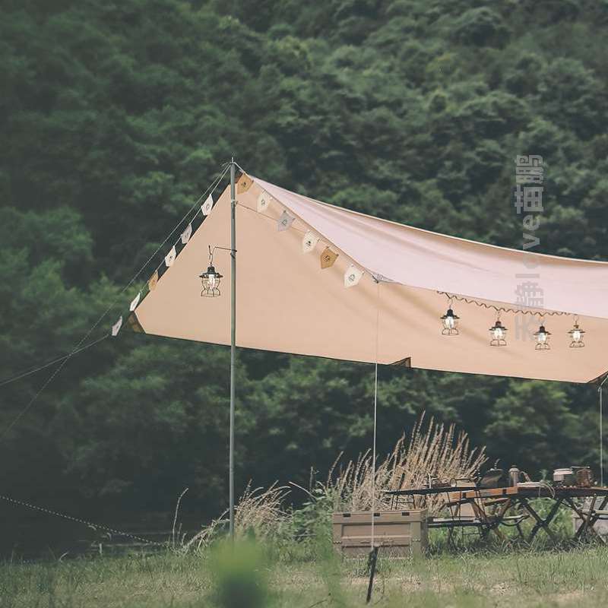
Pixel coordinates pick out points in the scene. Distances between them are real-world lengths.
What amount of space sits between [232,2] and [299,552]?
26.5 m

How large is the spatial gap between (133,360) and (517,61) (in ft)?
37.3

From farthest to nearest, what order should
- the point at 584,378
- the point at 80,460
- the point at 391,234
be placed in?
the point at 80,460, the point at 584,378, the point at 391,234

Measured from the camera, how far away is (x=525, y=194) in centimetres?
3575

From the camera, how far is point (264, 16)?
3803cm

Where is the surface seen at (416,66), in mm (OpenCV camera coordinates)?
(2092, -4403, 37062)

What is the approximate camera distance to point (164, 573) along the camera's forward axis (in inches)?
409

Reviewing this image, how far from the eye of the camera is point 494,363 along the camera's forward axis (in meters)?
14.2

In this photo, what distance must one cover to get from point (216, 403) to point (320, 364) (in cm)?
225

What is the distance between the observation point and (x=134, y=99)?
33469 mm

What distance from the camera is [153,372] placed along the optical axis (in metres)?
28.4

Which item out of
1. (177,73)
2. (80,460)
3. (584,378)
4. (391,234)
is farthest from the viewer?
(177,73)

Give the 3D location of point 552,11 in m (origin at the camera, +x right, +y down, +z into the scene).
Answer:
(4.73, -5.55, 38.00)

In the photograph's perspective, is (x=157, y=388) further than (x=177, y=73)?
No

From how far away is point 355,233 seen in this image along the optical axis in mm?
11422

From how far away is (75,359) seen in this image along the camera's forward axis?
2869cm

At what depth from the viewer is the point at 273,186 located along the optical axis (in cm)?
1139

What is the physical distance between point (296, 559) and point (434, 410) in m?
19.1

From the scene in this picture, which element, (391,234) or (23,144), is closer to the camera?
(391,234)

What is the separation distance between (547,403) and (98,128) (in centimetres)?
826

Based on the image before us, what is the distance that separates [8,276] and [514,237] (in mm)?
9994

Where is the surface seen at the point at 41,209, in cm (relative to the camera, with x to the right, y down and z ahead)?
(-405, -146, 3081)

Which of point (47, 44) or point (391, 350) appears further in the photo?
point (47, 44)
